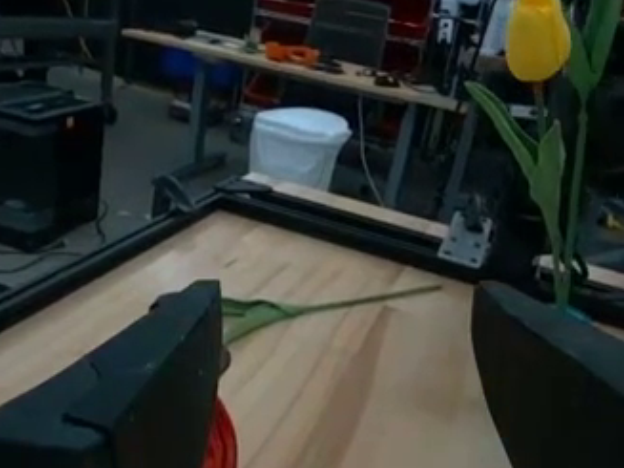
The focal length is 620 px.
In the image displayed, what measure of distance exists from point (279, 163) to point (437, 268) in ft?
5.67

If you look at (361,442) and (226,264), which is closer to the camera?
(361,442)

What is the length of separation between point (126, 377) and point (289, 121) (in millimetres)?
2411

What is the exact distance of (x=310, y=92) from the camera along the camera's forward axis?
128.72 inches

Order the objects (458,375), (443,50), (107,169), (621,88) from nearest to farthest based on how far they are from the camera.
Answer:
(621,88) < (458,375) < (443,50) < (107,169)

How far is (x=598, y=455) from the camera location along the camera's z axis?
0.07 metres

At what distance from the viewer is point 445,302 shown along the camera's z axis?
25.94 inches

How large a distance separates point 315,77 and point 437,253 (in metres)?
2.16

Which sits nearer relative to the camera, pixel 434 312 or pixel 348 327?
pixel 348 327

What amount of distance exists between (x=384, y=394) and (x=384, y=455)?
0.07m

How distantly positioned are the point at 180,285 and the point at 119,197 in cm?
240.4

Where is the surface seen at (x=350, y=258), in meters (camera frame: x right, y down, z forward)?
(0.044, 0.028, 0.724)

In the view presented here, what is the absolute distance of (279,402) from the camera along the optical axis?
1.502 ft

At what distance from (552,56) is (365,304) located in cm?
30.7

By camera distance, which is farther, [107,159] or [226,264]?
[107,159]

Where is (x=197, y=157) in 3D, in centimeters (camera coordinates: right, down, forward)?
(-63.5, -42.4, 339.7)

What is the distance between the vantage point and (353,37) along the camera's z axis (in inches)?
132.82

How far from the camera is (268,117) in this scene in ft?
7.94

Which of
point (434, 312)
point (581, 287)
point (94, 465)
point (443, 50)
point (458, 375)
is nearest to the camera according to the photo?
point (94, 465)

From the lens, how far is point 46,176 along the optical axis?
7.576ft

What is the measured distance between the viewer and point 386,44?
3504 millimetres

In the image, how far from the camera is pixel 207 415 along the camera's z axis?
0.315 feet

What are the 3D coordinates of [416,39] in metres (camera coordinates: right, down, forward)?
(0.590, -1.098, 3.445)
